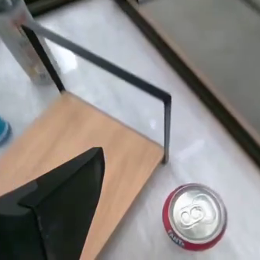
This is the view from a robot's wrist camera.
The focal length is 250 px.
Give me the side offset to the thin black rail @ (100, 58), measured from the fingertips. A rough figure will do. Answer: 3 inches left.
Is the upright red can @ (194, 213) leftward or rightward of the gripper? Answer: Right.
Along the approach direction, how far must the gripper still advance to reach the upright red can @ (194, 213)? A rough figure will do. Answer: 4 inches.
Could you estimate how far the thin black rail @ (100, 58) is from the camera? A rough figure will do. Answer: 10 inches.
tell me up or down in the wrist image to point at the upright red can @ (194, 213) Answer: Down.
